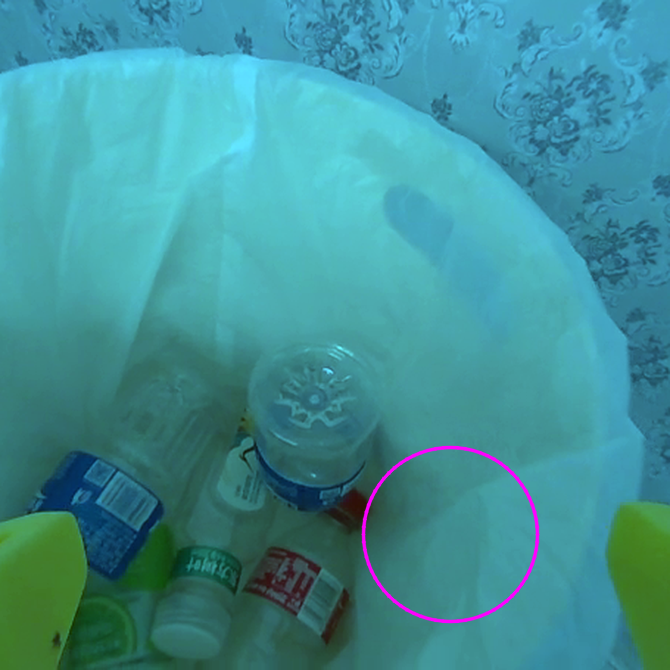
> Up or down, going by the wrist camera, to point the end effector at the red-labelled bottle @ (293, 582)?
It's down.
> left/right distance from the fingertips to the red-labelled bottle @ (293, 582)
Close to 2.7 centimeters to the left.
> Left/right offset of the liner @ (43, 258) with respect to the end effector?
It's 14.1 centimeters to the left.
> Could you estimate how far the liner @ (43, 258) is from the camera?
Roughly 27.2 centimeters from the viewpoint.
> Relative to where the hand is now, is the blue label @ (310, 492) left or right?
Confirmed: left.
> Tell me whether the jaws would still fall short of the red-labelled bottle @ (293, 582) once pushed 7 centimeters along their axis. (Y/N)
Y.
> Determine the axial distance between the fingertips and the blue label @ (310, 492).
19.0 centimeters more.
